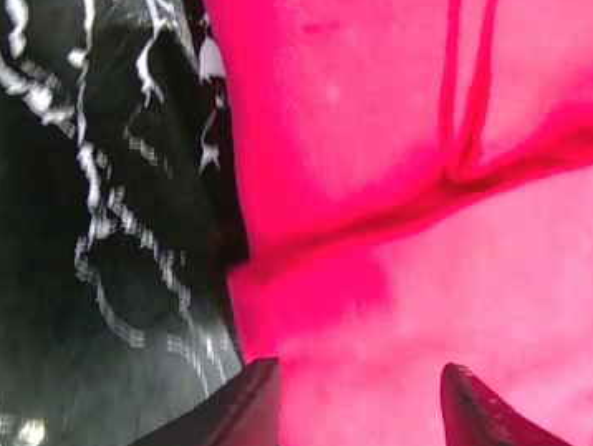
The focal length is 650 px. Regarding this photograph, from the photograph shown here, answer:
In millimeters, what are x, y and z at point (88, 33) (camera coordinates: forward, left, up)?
(130, 39, 35)

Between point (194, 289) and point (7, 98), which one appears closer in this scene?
point (7, 98)

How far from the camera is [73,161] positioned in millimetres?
137

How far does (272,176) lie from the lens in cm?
15.0

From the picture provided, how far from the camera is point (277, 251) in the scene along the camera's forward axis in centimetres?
15.4

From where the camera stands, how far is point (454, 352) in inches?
6.91

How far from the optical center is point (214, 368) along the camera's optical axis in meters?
0.165

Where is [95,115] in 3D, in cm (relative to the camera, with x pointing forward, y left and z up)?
(13.5, 3.9, 2.1)

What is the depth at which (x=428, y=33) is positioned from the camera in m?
0.153

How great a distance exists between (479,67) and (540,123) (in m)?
0.025

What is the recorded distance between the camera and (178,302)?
6.11 inches

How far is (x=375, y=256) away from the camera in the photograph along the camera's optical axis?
15.8 cm

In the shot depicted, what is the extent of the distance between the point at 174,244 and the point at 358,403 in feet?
0.213

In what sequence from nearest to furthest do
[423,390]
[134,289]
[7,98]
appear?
[7,98]
[134,289]
[423,390]

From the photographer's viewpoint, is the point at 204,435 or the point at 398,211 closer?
the point at 204,435

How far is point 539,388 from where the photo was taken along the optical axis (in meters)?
0.193

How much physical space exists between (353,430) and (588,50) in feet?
0.393

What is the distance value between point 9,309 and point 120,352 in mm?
26

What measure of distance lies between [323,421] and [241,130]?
0.258ft

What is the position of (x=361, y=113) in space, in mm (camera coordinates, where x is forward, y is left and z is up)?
(152, -15, 25)

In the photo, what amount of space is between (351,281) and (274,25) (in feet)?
0.198

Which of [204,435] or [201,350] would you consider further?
[201,350]

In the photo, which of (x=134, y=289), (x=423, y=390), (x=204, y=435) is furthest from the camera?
(x=423, y=390)
